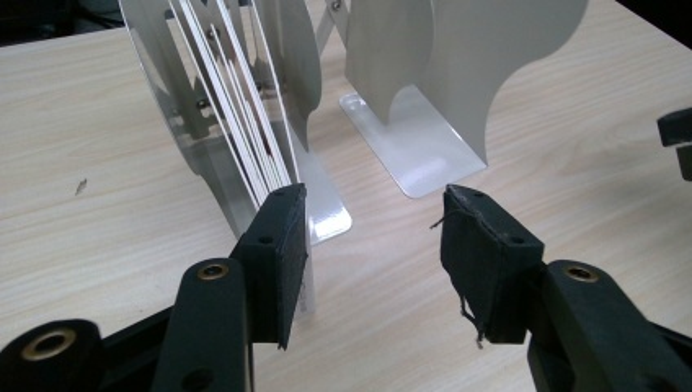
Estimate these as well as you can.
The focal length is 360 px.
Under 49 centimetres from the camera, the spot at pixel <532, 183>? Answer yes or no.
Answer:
yes
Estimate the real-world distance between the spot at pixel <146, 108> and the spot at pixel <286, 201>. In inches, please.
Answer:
12.2 inches
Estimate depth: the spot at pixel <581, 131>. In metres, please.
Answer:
0.352 metres
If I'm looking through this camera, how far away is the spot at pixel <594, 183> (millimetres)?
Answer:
317 millimetres
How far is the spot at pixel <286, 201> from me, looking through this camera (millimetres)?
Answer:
97 millimetres
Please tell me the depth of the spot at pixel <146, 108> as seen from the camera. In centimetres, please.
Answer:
33.7 centimetres
